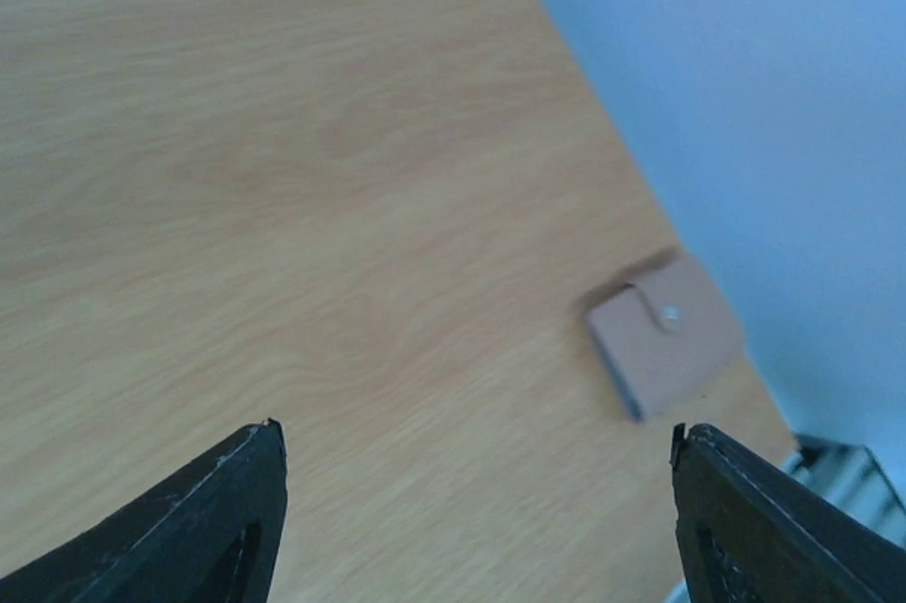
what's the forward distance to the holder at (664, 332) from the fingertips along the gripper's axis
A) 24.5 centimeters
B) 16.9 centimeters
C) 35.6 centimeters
A)
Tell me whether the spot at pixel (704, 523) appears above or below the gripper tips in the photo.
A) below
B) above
A)
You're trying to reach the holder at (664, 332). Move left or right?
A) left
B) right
B)
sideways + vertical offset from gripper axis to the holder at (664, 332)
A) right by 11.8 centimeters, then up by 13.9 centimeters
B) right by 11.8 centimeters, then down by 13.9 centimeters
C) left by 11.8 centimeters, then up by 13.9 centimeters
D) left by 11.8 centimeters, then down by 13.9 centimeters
B)
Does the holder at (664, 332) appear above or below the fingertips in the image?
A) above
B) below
A)
